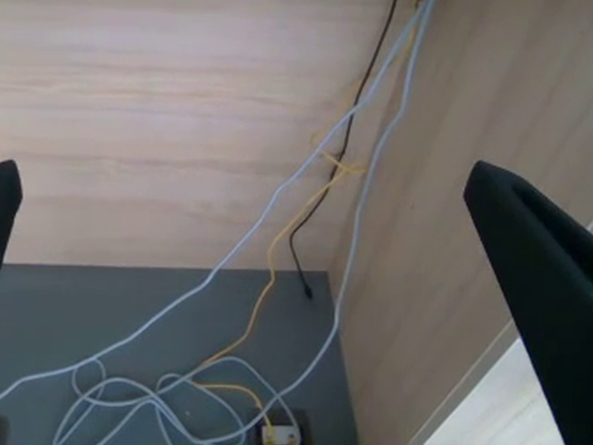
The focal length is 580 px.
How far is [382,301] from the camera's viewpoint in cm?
103.0

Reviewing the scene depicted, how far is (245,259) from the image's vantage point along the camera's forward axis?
1.28 m

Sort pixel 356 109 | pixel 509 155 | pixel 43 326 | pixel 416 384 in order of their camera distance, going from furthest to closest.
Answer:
pixel 43 326 > pixel 356 109 > pixel 416 384 > pixel 509 155

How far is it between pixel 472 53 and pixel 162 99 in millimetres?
470

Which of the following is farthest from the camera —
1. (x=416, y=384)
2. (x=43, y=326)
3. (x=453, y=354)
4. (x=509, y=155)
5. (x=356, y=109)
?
(x=43, y=326)

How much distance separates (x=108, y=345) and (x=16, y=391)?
0.609 ft

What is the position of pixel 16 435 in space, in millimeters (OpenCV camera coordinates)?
(-496, 381, 1014)

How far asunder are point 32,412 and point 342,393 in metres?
0.58

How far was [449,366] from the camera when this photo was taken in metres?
0.82

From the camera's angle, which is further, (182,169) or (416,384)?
(182,169)

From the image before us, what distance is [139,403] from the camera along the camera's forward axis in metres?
1.08

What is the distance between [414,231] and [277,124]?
294 millimetres

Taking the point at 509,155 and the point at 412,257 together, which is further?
the point at 412,257

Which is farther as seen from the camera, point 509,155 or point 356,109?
point 356,109

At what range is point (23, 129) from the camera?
3.167 ft

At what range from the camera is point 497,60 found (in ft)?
2.39

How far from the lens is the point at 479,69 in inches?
29.92

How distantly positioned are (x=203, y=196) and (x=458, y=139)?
0.51 m

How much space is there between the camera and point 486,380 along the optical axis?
0.75 meters

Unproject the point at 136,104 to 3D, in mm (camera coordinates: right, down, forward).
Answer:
(-265, -193, 963)

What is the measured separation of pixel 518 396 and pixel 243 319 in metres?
0.58

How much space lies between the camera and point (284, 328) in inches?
48.64

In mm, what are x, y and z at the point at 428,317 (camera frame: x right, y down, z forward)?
(179, 134, 879)
